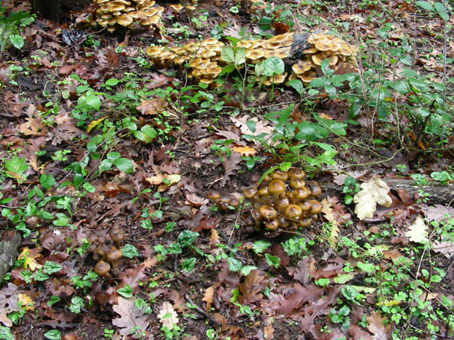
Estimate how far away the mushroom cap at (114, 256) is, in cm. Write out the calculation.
Opposite edges: (105, 256), (122, 255)
Physical size: about 3.6 cm
Size in pixels = sqrt((122 - 105)^2 + (256 - 255)^2) = 17 px
Focal length: about 600 px
Depth = focal length * physical size / size in pixels = 600 * 3.6 / 17 = 127.1 cm
